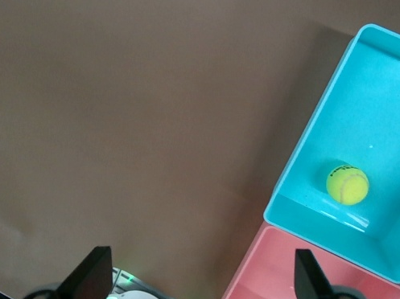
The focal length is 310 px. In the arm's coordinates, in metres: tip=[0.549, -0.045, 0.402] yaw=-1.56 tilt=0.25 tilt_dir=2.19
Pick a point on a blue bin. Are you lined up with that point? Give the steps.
Blue bin: at (306, 165)
Going straight down, the gripper lands at: (265, 118)
Gap right in the picture ≈ 0.075 m
Gap up in the picture ≈ -0.085 m
Picture right, in the arm's axes = (cos(yaw), sin(yaw)) = (cos(-1.56), sin(-1.56)) = (0.011, -1.000)
Picture up, in the arm's axes = (-sin(yaw), cos(yaw)) = (1.000, 0.011)
Move = gap right · picture right + gap up · picture up = 0.075 · (0.011, -1.000) + (-0.085) · (1.000, 0.011) = (-0.084, -0.076) m
New position = tip + move = (0.549, -0.045) + (-0.084, -0.076) = (0.465, -0.121) m
Length of the move = √((-0.084)² + (-0.076)²) = 0.113 m
Lined up (within 0.02 m)? 0.113 ≥ 0.02, so no
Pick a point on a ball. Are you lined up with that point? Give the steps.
Ball: at (346, 185)
Going straight down, the gripper lands at: (265, 118)
Gap right in the picture ≈ 0.135 m
Gap up in the picture ≈ -0.093 m
Picture right, in the arm's axes = (cos(yaw), sin(yaw)) = (cos(-1.56), sin(-1.56)) = (0.011, -1.000)
Picture up, in the arm's axes = (-sin(yaw), cos(yaw)) = (1.000, 0.011)
Move = gap right · picture right + gap up · picture up = 0.135 · (0.011, -1.000) + (-0.093) · (1.000, 0.011) = (-0.092, -0.136) m
New position = tip + move = (0.549, -0.045) + (-0.092, -0.136) = (0.457, -0.181) m
Length of the move = √((-0.092)² + (-0.136)²) = 0.164 m
Lined up (within 0.02 m)? 0.164 ≥ 0.02, so no
